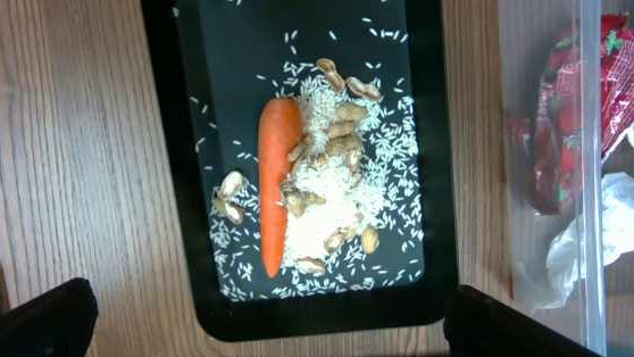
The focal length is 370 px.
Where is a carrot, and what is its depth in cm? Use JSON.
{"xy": [282, 122], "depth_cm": 25.5}
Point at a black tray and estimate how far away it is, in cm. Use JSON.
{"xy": [408, 305], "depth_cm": 29.5}
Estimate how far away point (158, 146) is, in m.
0.29
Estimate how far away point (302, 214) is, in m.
0.27
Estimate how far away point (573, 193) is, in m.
0.23
